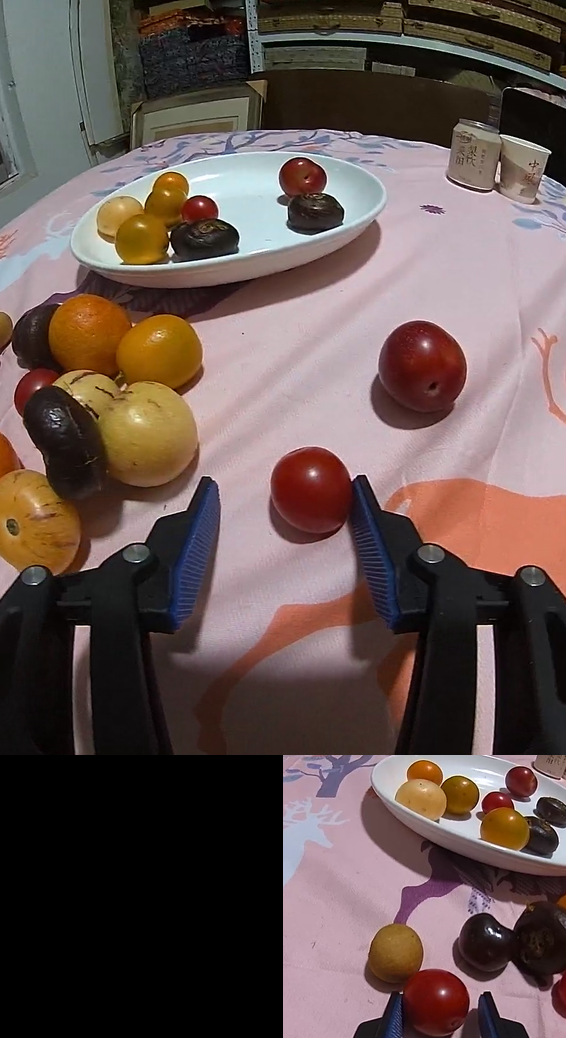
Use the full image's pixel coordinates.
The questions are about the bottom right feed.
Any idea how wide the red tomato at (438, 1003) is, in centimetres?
I'd estimate 2.8 cm.
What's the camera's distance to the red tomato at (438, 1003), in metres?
The camera is 0.107 m from the red tomato at (438, 1003).
